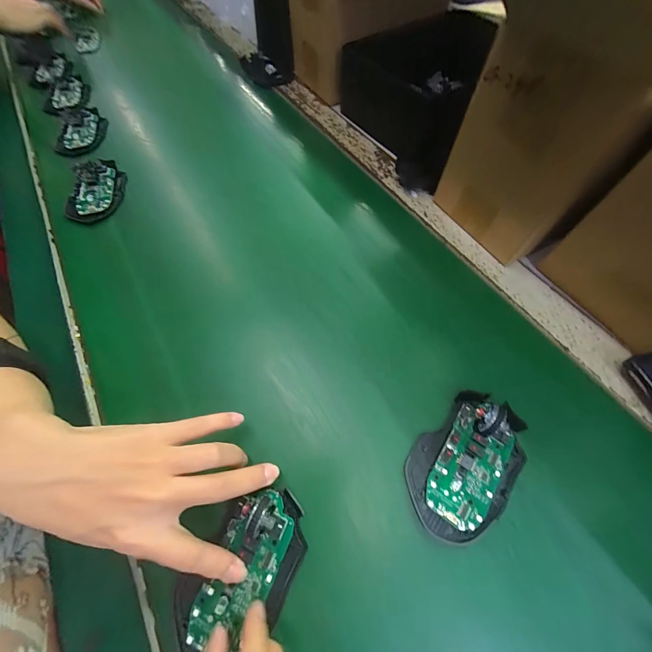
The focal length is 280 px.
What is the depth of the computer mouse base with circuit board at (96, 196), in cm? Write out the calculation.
Opposite edges: (96, 159), (96, 224)
Physical size: about 9.4 cm
Apparent size = 224 - 159 = 65 px
Depth = focal length * physical size / apparent size = 280 * 9.4 / 65 = 40.5 cm
